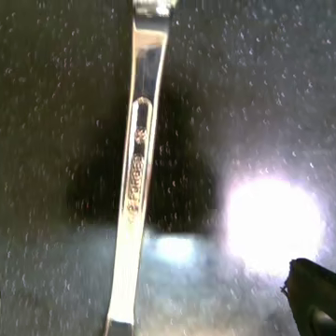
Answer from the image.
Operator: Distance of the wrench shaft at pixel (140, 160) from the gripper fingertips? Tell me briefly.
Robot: Measured from the fingertips, the wrench shaft at pixel (140, 160) is 2.3 in away.
